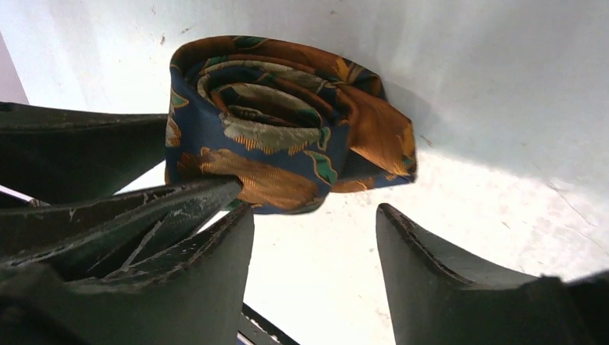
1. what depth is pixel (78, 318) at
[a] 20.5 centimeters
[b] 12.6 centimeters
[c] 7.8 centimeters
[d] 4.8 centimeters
d
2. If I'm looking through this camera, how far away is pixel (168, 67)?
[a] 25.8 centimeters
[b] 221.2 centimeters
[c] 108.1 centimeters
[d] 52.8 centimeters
a
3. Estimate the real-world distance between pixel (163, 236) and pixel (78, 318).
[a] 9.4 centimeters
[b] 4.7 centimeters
a
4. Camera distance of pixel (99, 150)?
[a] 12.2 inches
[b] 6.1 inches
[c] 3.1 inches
b
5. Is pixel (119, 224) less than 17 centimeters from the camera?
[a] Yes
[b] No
a
